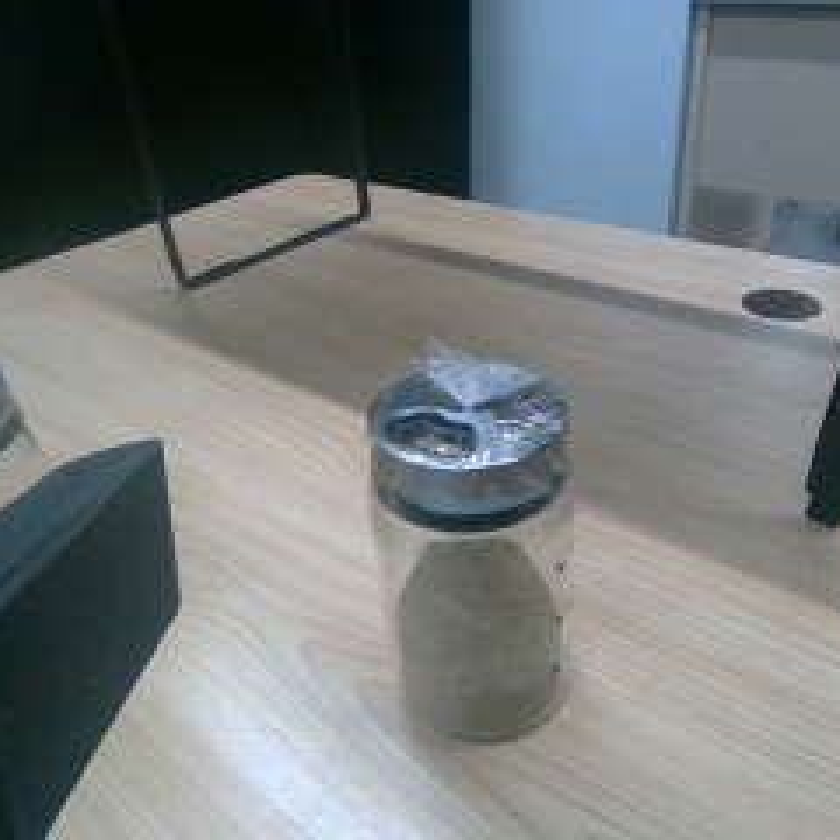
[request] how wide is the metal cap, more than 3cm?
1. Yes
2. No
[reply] 1
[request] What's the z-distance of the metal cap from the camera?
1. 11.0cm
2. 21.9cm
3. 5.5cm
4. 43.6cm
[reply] 2
